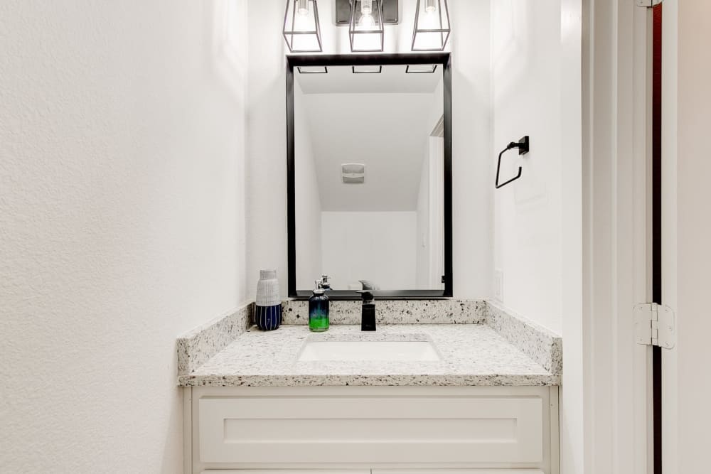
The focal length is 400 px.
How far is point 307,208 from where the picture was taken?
1598 mm

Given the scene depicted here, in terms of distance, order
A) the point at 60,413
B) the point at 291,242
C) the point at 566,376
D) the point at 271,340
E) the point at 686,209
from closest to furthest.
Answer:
1. the point at 60,413
2. the point at 686,209
3. the point at 566,376
4. the point at 271,340
5. the point at 291,242

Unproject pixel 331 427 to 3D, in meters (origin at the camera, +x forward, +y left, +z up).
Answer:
(1.01, 0.06, -0.47)

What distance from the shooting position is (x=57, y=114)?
2.00ft

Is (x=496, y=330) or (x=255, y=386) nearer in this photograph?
(x=255, y=386)

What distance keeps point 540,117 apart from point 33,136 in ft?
3.72

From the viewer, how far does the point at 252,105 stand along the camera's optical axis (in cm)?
159

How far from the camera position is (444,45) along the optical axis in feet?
4.94

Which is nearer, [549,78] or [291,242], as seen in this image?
[549,78]

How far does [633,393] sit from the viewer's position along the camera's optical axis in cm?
86

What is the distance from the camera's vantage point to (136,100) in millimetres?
809

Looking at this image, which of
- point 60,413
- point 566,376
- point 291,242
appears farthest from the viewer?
point 291,242

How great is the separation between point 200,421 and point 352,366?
0.40 metres

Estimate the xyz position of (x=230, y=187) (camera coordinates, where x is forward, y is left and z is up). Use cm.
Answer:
(139, 43, 17)

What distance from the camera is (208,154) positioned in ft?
3.90

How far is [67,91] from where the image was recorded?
2.06 feet

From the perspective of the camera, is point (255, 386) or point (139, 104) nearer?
point (139, 104)

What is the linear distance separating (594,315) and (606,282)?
8 cm

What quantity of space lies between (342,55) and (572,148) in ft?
3.20

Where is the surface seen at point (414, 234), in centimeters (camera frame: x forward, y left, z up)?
(159, -23, 1)

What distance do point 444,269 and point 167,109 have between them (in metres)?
1.09

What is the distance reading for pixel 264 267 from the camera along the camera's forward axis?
1.59 meters

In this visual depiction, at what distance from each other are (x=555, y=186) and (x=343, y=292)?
0.85m
